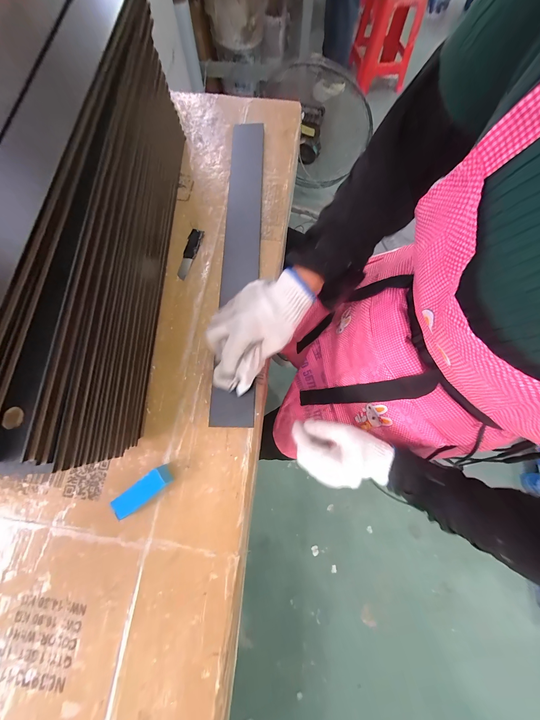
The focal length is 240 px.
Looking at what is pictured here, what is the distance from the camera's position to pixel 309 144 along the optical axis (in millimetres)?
1068

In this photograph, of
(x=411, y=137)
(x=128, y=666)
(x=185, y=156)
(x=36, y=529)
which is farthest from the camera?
(x=185, y=156)

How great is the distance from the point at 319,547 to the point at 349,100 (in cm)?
181.3

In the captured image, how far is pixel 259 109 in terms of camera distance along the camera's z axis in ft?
1.644

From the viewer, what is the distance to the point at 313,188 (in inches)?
56.89

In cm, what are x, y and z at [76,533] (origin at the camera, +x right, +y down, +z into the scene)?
(-24.0, 21.5, 29.6)

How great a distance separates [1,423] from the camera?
0.549 ft

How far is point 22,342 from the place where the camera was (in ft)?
0.623

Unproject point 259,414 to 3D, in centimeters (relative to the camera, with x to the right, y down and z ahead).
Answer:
(-1.5, 7.8, 34.3)

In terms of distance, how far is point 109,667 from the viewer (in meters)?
0.261

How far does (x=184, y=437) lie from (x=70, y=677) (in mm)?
264

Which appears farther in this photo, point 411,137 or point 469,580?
point 469,580

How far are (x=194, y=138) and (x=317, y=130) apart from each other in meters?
0.802

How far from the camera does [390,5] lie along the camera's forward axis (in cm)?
124.2

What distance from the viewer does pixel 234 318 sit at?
292 mm

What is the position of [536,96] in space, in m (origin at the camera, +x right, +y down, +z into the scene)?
(0.146, -0.144, 0.130)

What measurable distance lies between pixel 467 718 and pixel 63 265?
1.685 meters

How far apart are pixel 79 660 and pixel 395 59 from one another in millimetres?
2684

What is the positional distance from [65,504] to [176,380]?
203mm

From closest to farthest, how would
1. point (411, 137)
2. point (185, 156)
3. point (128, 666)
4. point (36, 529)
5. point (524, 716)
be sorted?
point (411, 137) < point (128, 666) < point (36, 529) < point (185, 156) < point (524, 716)

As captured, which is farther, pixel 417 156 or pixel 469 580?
pixel 469 580

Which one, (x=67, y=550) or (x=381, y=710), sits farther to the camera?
(x=381, y=710)

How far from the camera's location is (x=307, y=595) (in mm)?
902
